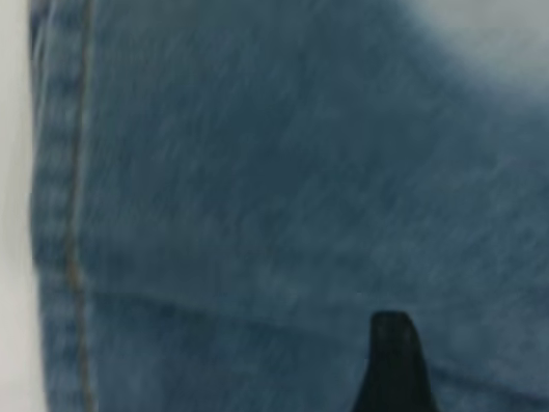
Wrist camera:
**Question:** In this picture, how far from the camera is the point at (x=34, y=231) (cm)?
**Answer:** 23.6 cm

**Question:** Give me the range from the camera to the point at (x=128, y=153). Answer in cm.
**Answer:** 24.1 cm

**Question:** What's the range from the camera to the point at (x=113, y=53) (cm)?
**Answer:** 24.7 cm

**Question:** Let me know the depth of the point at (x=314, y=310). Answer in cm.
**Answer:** 23.4 cm

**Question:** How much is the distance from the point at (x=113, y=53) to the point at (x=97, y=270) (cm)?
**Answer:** 8.2 cm

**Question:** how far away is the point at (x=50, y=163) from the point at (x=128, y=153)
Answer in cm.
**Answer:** 2.8 cm

